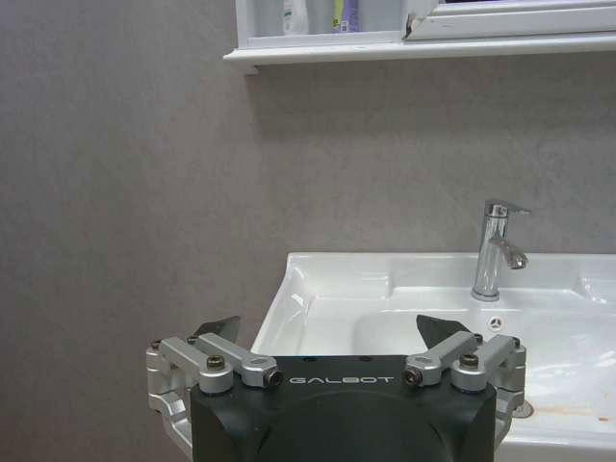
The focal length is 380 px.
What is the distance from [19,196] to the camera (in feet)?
2.78

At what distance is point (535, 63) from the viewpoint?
681mm

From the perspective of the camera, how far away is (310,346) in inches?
23.75

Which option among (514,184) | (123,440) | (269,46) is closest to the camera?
(269,46)

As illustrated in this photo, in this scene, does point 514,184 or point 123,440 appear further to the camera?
point 123,440

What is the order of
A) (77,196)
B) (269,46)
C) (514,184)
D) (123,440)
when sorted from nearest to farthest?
(269,46), (514,184), (77,196), (123,440)

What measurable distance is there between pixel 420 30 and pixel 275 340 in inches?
20.62

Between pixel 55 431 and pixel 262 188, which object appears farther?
pixel 55 431

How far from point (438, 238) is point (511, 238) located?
14.6 cm

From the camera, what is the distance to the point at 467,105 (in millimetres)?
710

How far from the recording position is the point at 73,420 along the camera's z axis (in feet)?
3.28

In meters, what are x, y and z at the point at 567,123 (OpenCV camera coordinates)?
(0.482, -0.212, 0.703)

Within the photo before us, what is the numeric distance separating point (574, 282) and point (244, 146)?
2.326ft

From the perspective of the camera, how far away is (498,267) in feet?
2.32

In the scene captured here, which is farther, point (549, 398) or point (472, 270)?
point (472, 270)

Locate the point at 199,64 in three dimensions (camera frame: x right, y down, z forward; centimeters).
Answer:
(-21.4, -33.7, 73.5)

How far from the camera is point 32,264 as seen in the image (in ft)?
2.92

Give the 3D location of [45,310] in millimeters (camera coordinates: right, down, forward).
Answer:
(-645, 180, 918)

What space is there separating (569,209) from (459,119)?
0.28 meters

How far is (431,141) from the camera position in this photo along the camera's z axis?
733 mm

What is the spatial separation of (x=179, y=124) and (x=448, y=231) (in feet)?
1.94

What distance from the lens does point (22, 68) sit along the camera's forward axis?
0.77 meters

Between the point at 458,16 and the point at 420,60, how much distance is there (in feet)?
0.41
